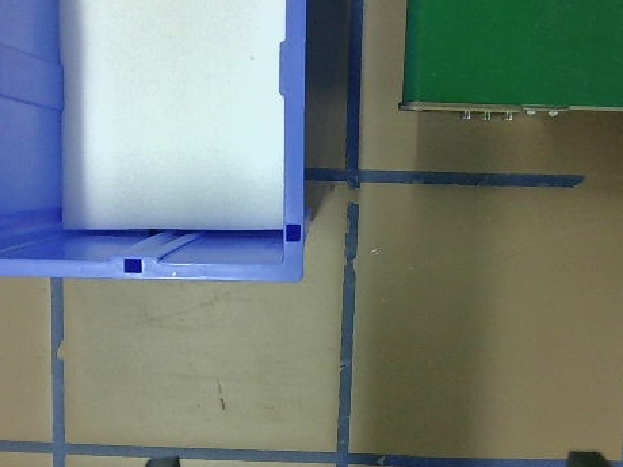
**Question:** Estimate the camera's range to the spot at pixel (x=103, y=65). Measure in cm. Reply in plain English.
**Answer:** It's roughly 46.1 cm from the lens.

**Question:** How much distance separates the camera from the spot at pixel (x=508, y=381)? Measure in cm. Reply in plain English.
**Answer:** The spot at pixel (x=508, y=381) sits about 50.8 cm away.

**Question:** How far away from the viewer does the spot at pixel (x=129, y=245) sit? Measure in cm. Reply in plain English.
**Answer:** Roughly 43.4 cm.

**Question:** For the spot at pixel (x=14, y=88) and the spot at pixel (x=129, y=104), which is farther from the camera? Reply in plain English.
**Answer:** That would be the spot at pixel (x=129, y=104).

**Question:** need distance the spot at pixel (x=69, y=413) to the spot at pixel (x=329, y=245)
Measure in cm. Reply in plain English.
**Answer:** Around 25.9 cm, point to point.

**Question:** Give the depth of the spot at pixel (x=69, y=413) relative to the camera. Measure in cm. Reply in plain English.
**Answer:** I'd estimate 52.5 cm.

**Question:** The spot at pixel (x=329, y=245) is how far from the camera? Measure in cm. Reply in plain English.
**Answer:** It's roughly 50.2 cm from the lens.

**Question:** Judging from the image, how far is the spot at pixel (x=508, y=381) from the spot at pixel (x=14, y=88)? Measure in cm. Reply in plain English.
**Answer:** About 42.2 cm.

